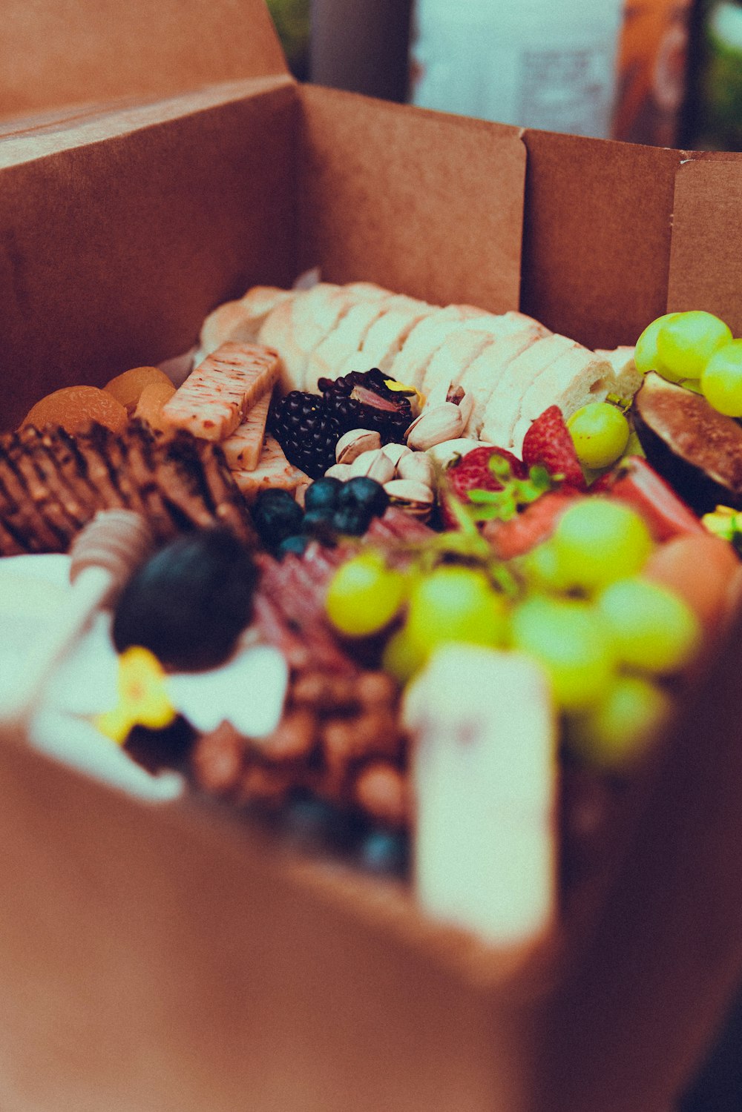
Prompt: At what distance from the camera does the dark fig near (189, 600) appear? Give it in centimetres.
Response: Somewhere near 36.5 centimetres.

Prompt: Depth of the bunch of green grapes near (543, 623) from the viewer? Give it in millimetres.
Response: Around 341 millimetres.

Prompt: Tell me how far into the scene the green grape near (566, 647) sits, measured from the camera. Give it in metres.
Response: The camera is 0.333 metres from the green grape near (566, 647).

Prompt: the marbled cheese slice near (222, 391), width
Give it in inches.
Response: I'd put it at 1.1 inches.

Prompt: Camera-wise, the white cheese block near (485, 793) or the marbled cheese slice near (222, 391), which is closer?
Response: Should be the white cheese block.

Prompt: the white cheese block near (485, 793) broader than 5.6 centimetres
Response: No.

